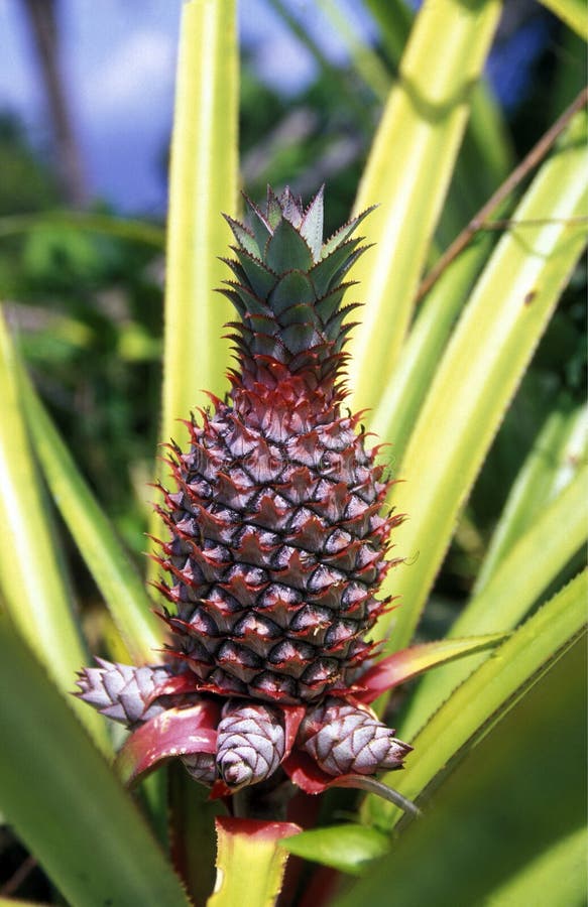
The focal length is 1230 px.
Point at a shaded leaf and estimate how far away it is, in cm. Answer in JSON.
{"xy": [340, 847], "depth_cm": 45.3}
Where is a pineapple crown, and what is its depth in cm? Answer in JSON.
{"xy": [290, 285], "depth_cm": 52.4}
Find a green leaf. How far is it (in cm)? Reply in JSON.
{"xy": [94, 536], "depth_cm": 66.7}
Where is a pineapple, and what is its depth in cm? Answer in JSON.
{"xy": [273, 531], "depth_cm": 53.1}
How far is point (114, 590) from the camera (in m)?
0.648
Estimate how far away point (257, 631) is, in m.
0.532
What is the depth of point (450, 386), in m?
0.684
